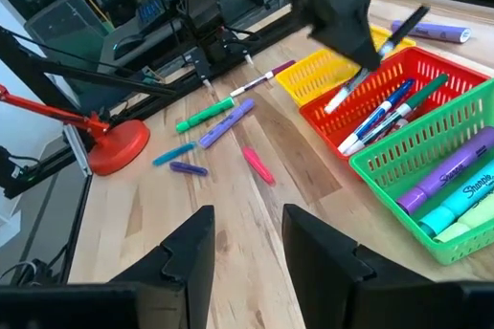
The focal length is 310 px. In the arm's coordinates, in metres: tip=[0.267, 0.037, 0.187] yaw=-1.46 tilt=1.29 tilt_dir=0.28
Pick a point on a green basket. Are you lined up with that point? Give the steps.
Green basket: pixel (398, 160)
Where the gripper would land if lowered vertically: below the picture
Offset right in the picture ~ 0.088 m
Offset up in the picture ~ 0.161 m
Picture right, in the arm's axes = (cos(yaw), sin(yaw)) = (cos(-1.46), sin(-1.46)) = (0.111, -0.994)
Picture up, in the arm's axes = (-sin(yaw), cos(yaw)) = (0.994, 0.111)
Move = offset right * picture right + offset up * picture up = 0.088 * (0.111, -0.994) + 0.161 * (0.994, 0.111) = (0.170, -0.070) m
Target = tip + move = (0.267, 0.037) + (0.170, -0.070) = (0.437, -0.033) m
Distance to move = sqrt(0.170**2 + (-0.070)**2) = 0.184 m
Lined up (within 0.02 m)? 0.184 >= 0.02, so no
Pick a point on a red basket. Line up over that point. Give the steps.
Red basket: pixel (415, 63)
Where the gripper would land if lowered vertically: below the picture
Offset right in the picture ~ 0.161 m
Offset up in the picture ~ 0.281 m
Picture right, in the arm's axes = (cos(yaw), sin(yaw)) = (cos(-1.46), sin(-1.46)) = (0.111, -0.994)
Picture up, in the arm's axes = (-sin(yaw), cos(yaw)) = (0.994, 0.111)
Move = offset right * picture right + offset up * picture up = 0.161 * (0.111, -0.994) + 0.281 * (0.994, 0.111) = (0.297, -0.129) m
Target = tip + move = (0.267, 0.037) + (0.297, -0.129) = (0.564, -0.092) m
Distance to move = sqrt(0.297**2 + (-0.129)**2) = 0.324 m
Lined up before moving (within 0.02 m)? 0.324 >= 0.02, so no
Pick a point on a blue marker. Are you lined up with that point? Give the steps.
Blue marker: pixel (400, 92)
Where the gripper would land if lowered vertically: below the picture
Offset right in the picture ~ 0.135 m
Offset up in the picture ~ 0.268 m
Picture right, in the arm's axes = (cos(yaw), sin(yaw)) = (cos(-1.46), sin(-1.46)) = (0.111, -0.994)
Picture up, in the arm's axes = (-sin(yaw), cos(yaw)) = (0.994, 0.111)
Move = offset right * picture right + offset up * picture up = 0.135 * (0.111, -0.994) + 0.268 * (0.994, 0.111) = (0.281, -0.104) m
Target = tip + move = (0.267, 0.037) + (0.281, -0.104) = (0.548, -0.067) m
Distance to move = sqrt(0.281**2 + (-0.104)**2) = 0.300 m
Lined up (within 0.02 m)? 0.300 >= 0.02, so no
